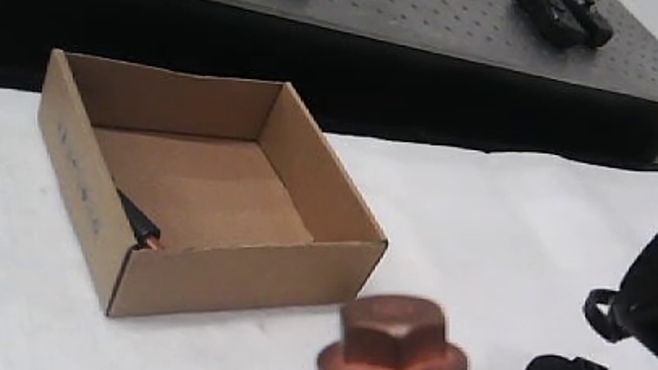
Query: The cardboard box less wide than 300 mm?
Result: Yes
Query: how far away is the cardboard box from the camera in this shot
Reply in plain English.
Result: 490 mm, roughly.
